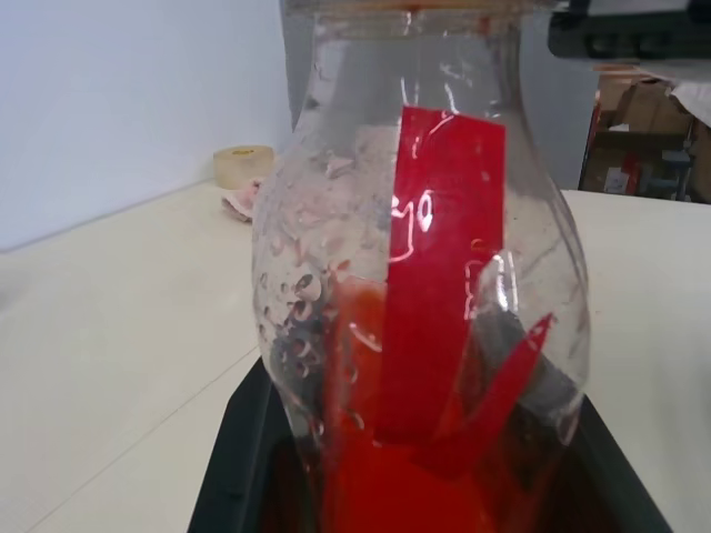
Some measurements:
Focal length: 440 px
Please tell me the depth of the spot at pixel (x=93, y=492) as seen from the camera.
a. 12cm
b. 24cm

b.

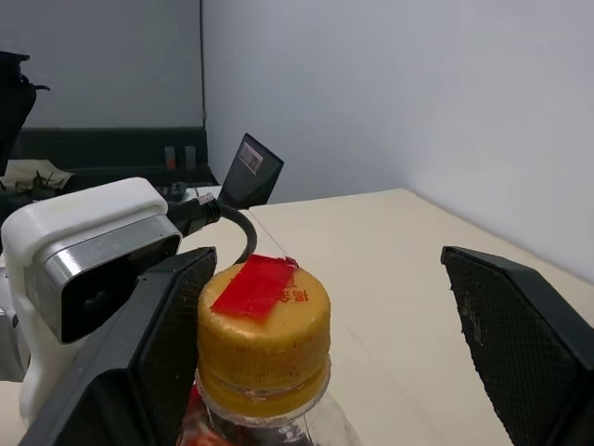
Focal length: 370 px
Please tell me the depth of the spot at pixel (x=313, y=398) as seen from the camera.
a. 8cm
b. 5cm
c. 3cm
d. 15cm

a.

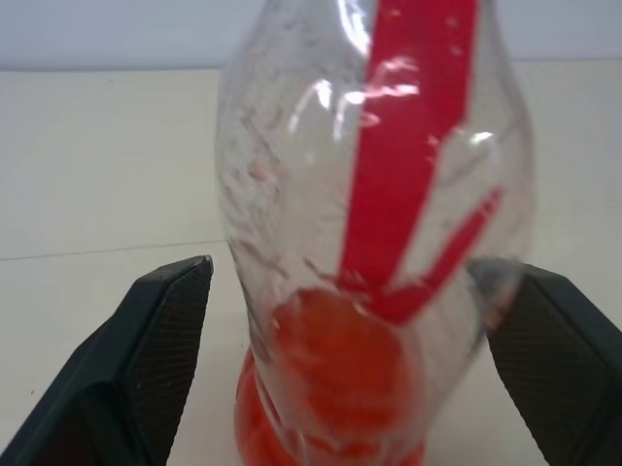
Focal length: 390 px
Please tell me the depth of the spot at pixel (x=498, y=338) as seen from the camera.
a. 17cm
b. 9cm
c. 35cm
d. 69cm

b.

